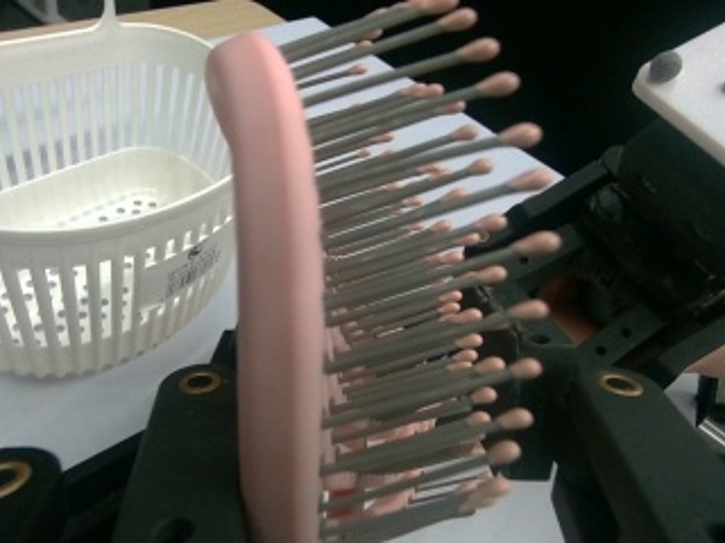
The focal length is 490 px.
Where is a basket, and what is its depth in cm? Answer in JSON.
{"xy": [44, 186], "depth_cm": 24.8}
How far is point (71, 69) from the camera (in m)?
0.22
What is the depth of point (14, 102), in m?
0.21
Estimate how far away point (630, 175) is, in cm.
14.9
